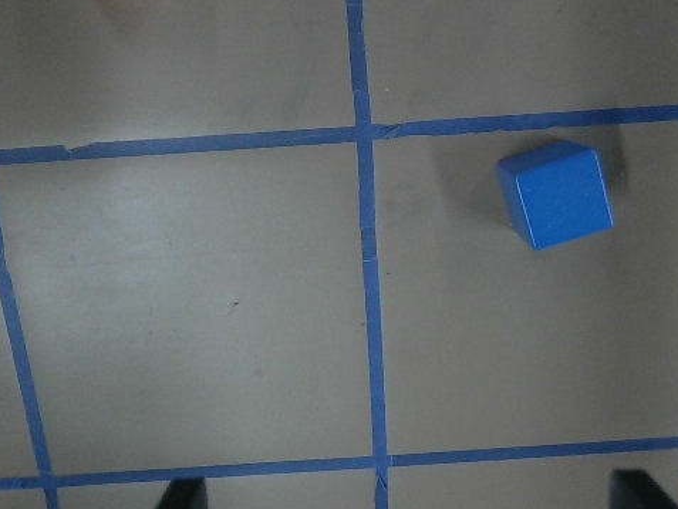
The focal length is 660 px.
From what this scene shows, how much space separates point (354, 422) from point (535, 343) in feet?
0.46

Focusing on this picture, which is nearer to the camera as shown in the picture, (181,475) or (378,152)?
(378,152)

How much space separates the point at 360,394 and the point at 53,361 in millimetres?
215

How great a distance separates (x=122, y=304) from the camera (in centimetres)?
45.2

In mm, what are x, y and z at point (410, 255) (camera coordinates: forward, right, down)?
(440, 47, 0)

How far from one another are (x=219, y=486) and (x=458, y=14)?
0.37 meters

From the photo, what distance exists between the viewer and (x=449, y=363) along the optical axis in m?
0.46

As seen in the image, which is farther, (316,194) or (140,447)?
(140,447)

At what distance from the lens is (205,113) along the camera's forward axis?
41.6 centimetres

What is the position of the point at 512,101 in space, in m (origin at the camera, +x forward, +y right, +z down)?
(0.411, 0.109, -0.096)

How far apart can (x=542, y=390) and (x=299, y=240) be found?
20.4 centimetres

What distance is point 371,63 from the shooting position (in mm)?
406

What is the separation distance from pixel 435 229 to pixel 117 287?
0.22 metres

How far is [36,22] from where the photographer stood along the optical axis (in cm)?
40.2

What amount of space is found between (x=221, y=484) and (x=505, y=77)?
349mm

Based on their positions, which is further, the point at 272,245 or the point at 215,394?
the point at 215,394

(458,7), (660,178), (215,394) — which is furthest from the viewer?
(215,394)

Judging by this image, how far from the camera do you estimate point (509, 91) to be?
0.41 m

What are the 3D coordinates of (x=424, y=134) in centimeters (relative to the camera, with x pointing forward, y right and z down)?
(41.8, 5.4, -7.6)

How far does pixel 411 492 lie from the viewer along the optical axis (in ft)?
1.62

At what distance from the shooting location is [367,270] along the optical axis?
44.3cm

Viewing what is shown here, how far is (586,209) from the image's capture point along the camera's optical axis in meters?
0.38

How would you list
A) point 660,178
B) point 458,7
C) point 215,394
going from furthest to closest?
point 215,394
point 660,178
point 458,7
